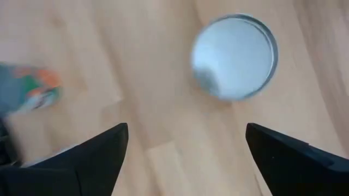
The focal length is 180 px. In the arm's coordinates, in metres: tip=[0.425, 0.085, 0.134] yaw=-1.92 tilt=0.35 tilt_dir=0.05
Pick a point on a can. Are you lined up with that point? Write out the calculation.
Can: at (234, 56)
Spot straight below the gripper: (194, 109)
Offset right in the image ~ 0.034 m
Offset up in the image ~ 0.051 m
Image right, in the arm's axes = (cos(yaw), sin(yaw)) = (cos(-1.92), sin(-1.92)) = (-0.342, -0.940)
Image up, in the arm's axes = (-sin(yaw), cos(yaw)) = (0.940, -0.342)
Move = offset right * image right + offset up * image up = 0.034 * (-0.342, -0.940) + 0.051 * (0.940, -0.342) = (0.036, -0.049) m
Target = tip + move = (0.425, 0.085) + (0.036, -0.049) = (0.461, 0.036) m
Length of the move = sqrt(0.036**2 + (-0.049)**2) = 0.061 m
Lined up (within 0.02 m)? 0.061 >= 0.02, so no
